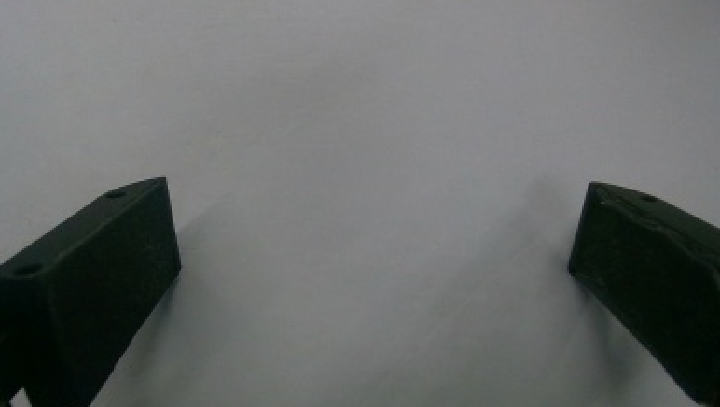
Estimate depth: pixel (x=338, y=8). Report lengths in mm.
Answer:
133 millimetres
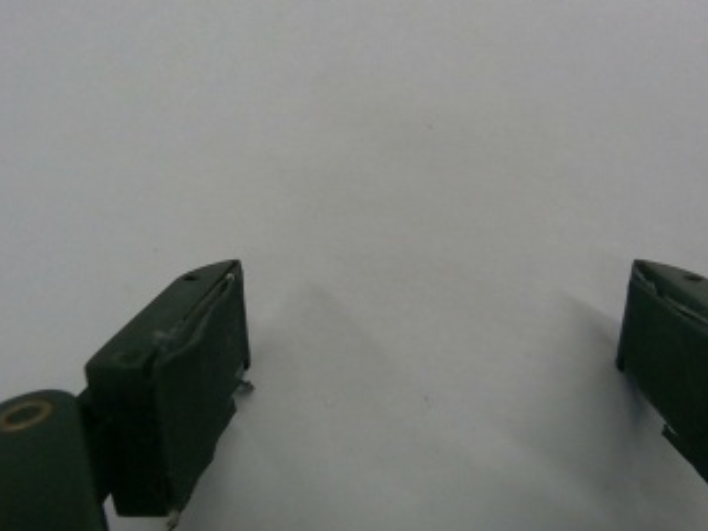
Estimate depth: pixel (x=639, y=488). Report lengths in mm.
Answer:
90 millimetres
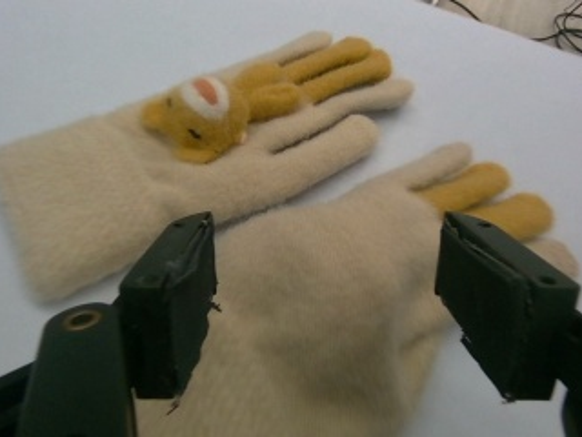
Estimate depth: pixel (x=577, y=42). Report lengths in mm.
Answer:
1462 millimetres
